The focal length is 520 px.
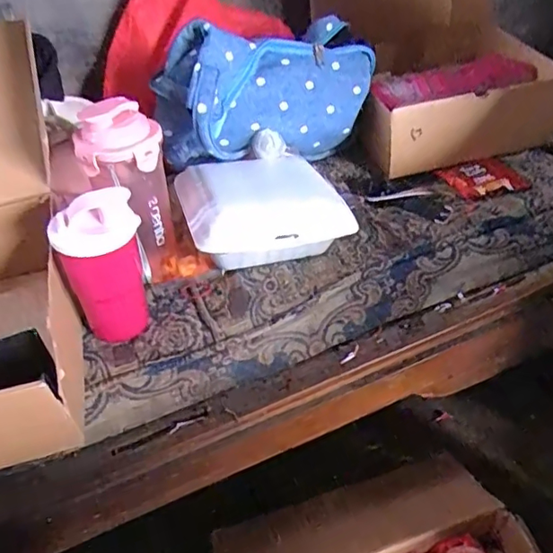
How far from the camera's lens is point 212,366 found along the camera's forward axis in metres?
0.534

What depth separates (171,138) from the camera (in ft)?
2.303

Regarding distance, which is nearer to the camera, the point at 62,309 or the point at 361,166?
the point at 62,309

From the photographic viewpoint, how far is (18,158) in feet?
2.734

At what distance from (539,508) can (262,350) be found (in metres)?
0.495

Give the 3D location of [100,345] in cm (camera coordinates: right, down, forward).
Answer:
(-18.2, 7.1, 54.3)

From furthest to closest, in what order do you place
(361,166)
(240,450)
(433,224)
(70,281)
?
1. (361,166)
2. (433,224)
3. (240,450)
4. (70,281)

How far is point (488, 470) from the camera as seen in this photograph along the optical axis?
30.89 inches

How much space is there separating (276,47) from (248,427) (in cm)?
46.9

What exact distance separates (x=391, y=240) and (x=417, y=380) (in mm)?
169

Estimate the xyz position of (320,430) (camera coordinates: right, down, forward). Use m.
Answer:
(0.049, 0.173, 0.589)

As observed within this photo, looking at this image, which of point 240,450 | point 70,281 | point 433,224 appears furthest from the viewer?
point 433,224

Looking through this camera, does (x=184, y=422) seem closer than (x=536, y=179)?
Yes

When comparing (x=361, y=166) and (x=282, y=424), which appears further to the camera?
(x=361, y=166)

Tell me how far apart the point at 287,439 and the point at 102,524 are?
8.13 inches

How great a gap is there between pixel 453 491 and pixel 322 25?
0.634m

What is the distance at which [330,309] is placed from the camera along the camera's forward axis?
570mm

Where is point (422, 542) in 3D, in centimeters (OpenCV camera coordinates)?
(16.4, 29.9, 58.8)

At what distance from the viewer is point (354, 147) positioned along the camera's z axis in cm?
78.6

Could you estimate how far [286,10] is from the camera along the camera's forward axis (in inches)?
36.51

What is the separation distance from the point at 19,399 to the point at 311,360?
11.31 inches

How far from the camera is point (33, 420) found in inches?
16.27

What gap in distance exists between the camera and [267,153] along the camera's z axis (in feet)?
2.210
